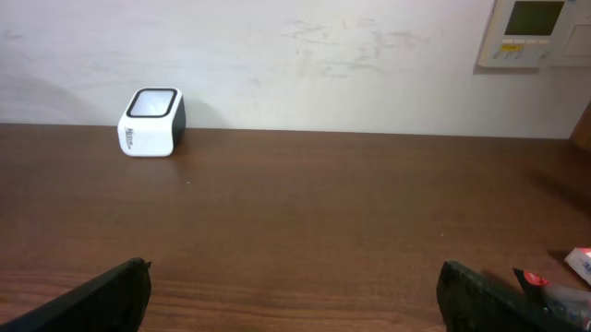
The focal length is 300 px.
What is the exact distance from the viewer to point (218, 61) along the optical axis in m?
0.573

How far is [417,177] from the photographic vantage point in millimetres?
475

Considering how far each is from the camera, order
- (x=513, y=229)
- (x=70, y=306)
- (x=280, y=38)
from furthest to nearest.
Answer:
(x=280, y=38)
(x=513, y=229)
(x=70, y=306)

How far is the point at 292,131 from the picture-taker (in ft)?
2.059

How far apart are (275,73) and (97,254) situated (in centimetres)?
41.8

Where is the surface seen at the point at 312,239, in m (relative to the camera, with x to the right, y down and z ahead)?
(0.023, 0.087, 0.349)

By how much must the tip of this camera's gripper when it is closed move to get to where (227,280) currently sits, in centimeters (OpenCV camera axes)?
(-6.5, 8.0, 20.2)

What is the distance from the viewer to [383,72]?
0.572m

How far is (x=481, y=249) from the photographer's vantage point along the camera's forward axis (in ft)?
1.115

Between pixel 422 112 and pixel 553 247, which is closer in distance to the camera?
pixel 553 247

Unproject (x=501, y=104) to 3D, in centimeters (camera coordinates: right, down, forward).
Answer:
(41.7, -12.0, 59.2)

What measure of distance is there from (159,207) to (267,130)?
29.7 centimetres

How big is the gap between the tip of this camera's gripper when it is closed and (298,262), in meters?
0.234

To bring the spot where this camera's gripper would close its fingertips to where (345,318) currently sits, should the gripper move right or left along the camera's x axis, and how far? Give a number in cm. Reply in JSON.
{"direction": "right", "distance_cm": 4.7}

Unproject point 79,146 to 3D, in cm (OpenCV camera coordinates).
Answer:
(-39.4, -3.5, 55.0)

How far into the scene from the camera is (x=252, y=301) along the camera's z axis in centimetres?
27.8

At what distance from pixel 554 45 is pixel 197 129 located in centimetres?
68.9

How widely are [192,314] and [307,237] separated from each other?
14.5 centimetres

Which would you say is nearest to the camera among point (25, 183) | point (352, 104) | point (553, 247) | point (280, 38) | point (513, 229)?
point (553, 247)

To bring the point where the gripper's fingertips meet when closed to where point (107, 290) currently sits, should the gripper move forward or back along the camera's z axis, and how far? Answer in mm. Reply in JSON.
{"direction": "back", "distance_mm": 21}

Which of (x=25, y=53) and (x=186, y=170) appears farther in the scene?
(x=25, y=53)

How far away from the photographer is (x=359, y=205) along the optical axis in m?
0.409

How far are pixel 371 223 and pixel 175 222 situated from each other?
9.60 inches

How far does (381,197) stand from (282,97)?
0.294 metres

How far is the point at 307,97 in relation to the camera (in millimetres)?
600

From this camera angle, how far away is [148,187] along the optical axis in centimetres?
43.6
